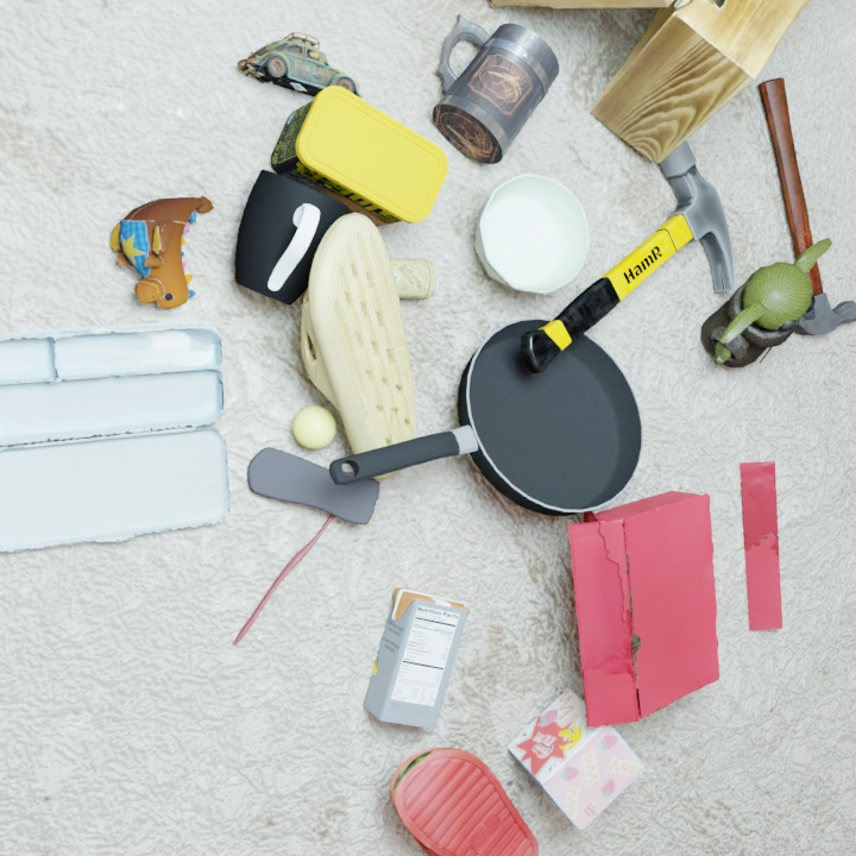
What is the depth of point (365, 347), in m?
0.949
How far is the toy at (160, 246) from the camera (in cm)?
94.3
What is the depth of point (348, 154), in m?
0.939
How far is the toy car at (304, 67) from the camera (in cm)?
97.2
